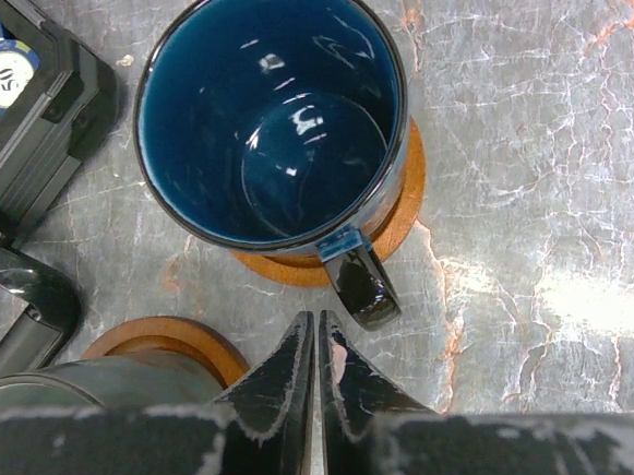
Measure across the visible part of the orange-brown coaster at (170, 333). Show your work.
Actual size ≈ 7.6 cm
Opposite edges: (106, 333), (246, 361)
Size in pixels = √((246 - 106)² + (361 - 333)²) = 143 px
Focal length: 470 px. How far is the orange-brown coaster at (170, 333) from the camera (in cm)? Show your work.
Depth = focal length × actual size / size in pixels = 470 × 7.6 / 143 = 25.0 cm
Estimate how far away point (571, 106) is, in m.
0.218
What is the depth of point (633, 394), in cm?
20.7
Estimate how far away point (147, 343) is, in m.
0.241
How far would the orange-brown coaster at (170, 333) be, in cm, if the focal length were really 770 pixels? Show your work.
Depth = focal length × actual size / size in pixels = 770 × 7.6 / 143 = 40.9 cm
